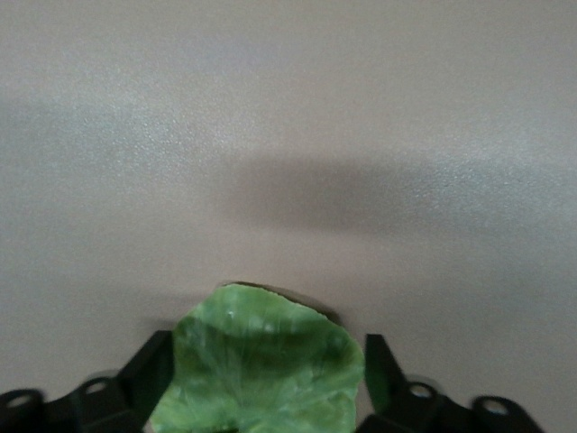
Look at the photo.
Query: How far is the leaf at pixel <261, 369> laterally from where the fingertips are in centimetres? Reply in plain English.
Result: That's 0.2 centimetres left.
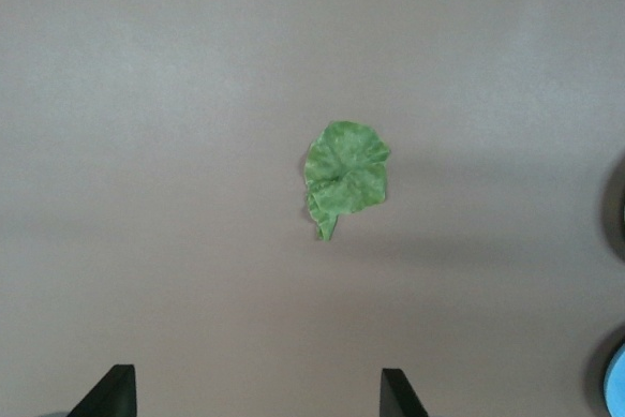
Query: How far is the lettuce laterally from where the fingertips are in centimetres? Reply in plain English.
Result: That's 8.3 centimetres right.
